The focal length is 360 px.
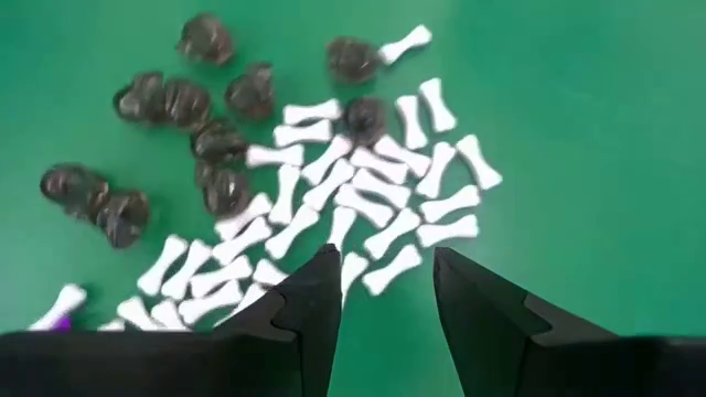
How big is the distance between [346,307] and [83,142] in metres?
0.138

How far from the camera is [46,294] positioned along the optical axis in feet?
0.476

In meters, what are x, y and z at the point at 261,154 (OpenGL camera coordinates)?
(-0.040, 0.019, -0.154)

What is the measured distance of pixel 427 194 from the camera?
6.01 inches

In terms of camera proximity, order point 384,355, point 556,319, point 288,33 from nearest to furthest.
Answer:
point 556,319
point 384,355
point 288,33

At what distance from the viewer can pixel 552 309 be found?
6.6cm

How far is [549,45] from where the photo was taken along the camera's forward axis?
6.78 inches

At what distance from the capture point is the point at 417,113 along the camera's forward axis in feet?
0.535

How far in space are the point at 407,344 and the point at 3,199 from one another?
0.183 m

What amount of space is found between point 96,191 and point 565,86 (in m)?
0.212

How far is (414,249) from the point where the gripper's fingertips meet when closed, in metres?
0.042

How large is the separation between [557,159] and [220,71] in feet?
0.526

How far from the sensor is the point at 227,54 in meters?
0.166

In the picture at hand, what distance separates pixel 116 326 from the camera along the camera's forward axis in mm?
141

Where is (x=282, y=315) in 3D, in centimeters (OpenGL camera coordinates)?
(-1.3, -2.1, -6.4)

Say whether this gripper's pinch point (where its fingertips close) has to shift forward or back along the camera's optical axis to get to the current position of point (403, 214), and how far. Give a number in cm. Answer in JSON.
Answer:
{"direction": "forward", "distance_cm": 4.1}

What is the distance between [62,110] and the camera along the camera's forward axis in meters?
0.163

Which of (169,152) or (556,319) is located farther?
(169,152)

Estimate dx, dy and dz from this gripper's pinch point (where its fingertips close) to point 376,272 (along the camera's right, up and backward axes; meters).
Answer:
(-0.002, -0.011, -0.037)

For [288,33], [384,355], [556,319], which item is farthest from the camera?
[288,33]

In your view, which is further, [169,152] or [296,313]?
[169,152]

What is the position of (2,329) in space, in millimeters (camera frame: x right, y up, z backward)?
(-141, -52, -142)

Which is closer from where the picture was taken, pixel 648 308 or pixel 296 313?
pixel 296 313

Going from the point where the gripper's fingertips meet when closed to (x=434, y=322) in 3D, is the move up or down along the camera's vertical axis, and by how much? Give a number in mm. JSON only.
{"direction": "down", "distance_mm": 31}

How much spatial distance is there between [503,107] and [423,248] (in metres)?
0.076

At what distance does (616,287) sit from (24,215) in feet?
0.829

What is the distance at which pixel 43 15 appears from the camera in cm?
17.4
